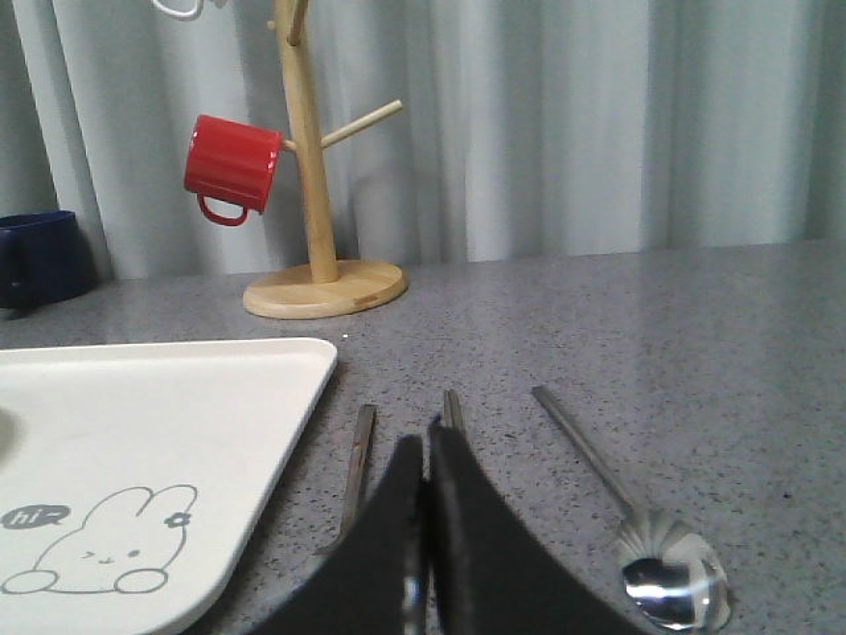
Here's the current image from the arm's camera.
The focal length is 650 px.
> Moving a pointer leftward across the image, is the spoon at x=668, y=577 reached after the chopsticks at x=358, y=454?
no
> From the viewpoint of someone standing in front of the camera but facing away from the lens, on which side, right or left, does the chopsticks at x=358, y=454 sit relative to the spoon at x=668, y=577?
left
